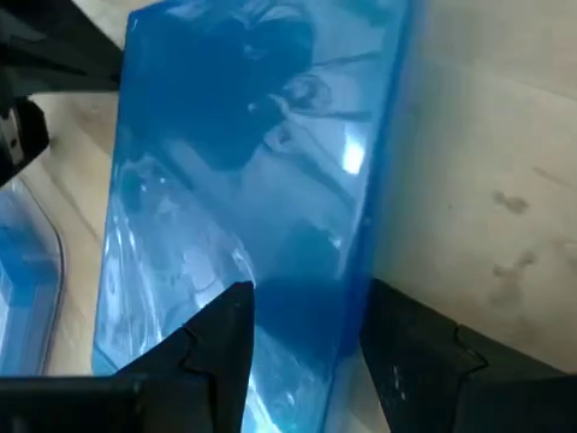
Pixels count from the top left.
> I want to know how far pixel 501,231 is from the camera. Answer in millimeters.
83 mm
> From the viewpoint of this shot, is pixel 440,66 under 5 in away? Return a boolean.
true
